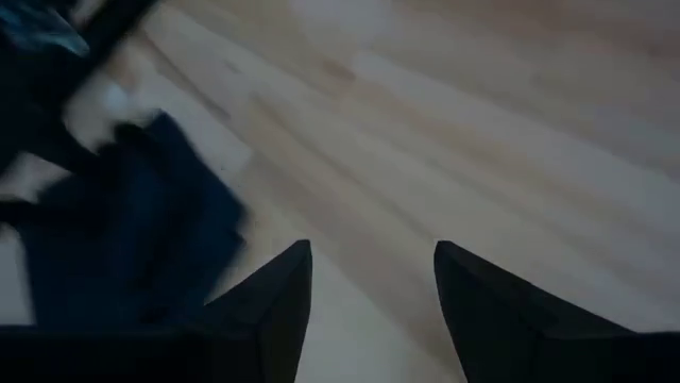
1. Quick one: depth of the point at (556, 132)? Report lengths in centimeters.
19.2 cm
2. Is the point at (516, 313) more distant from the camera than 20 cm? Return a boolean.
False
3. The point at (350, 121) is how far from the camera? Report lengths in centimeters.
24.9 cm
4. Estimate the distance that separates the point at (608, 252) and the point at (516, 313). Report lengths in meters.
0.137 m
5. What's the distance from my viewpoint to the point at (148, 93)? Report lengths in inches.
14.3 in
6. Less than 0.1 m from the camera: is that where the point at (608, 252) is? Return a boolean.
False
